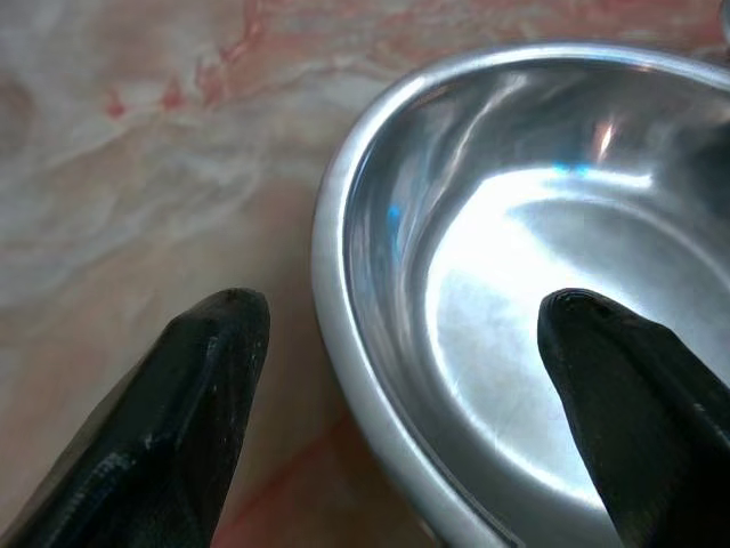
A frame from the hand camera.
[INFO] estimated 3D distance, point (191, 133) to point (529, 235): 14.4 cm
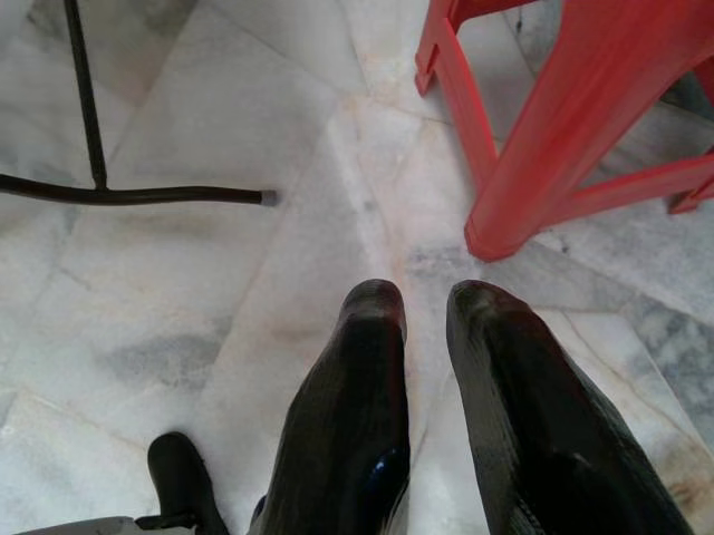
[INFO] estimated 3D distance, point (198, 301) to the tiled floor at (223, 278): 5.4 cm
